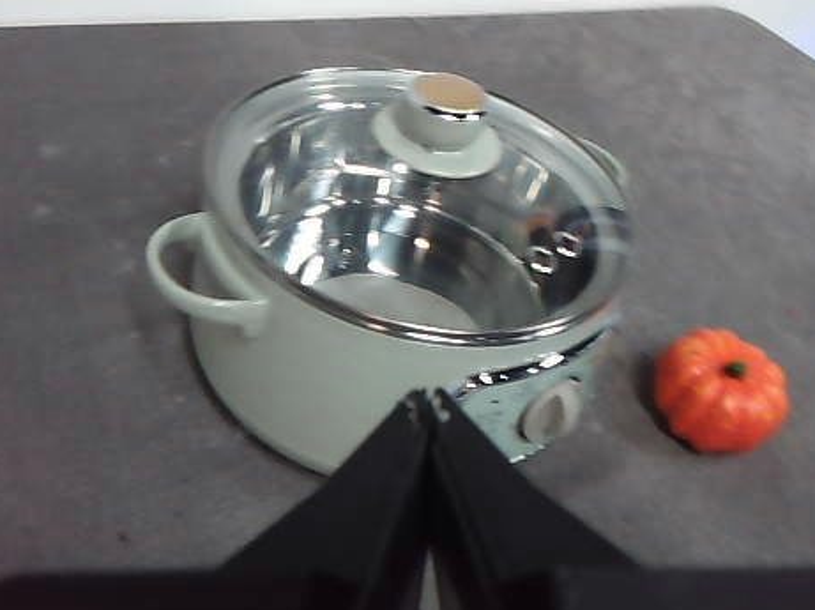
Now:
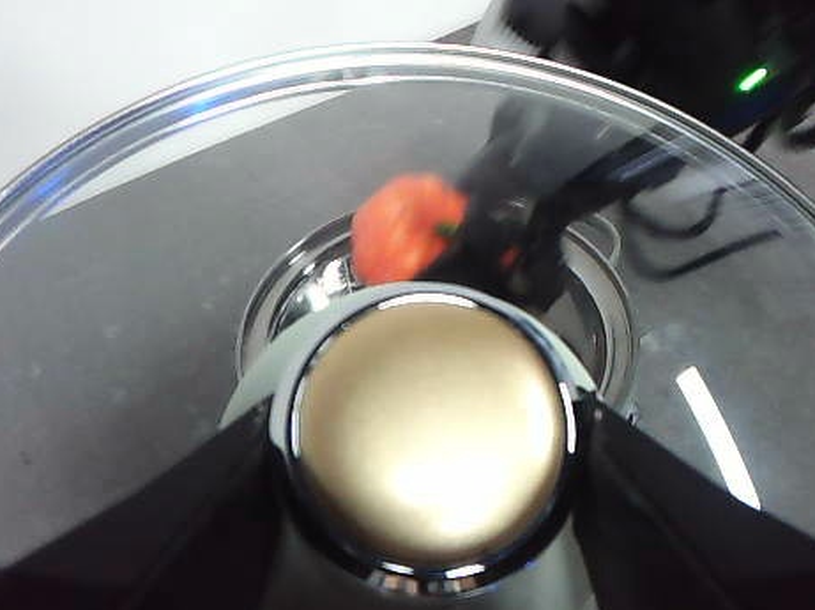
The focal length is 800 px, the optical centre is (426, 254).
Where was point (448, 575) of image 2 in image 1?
moved
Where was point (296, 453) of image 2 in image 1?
moved
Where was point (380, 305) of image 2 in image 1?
moved
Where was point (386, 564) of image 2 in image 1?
moved
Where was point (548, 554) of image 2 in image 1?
moved
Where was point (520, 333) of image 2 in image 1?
moved
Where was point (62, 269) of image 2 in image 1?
[15, 82]
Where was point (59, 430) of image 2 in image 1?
out of view
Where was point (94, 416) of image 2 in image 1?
[8, 220]
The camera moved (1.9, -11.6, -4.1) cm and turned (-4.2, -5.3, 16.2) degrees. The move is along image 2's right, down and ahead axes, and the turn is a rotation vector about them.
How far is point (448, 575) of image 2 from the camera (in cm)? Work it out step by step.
Same point in image 1: it moved, so can't triangulate
Depth ≈ 10.0 cm
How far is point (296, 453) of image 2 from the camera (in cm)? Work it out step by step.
Same point in image 1: it moved, so can't triangulate
Depth ≈ 10.8 cm
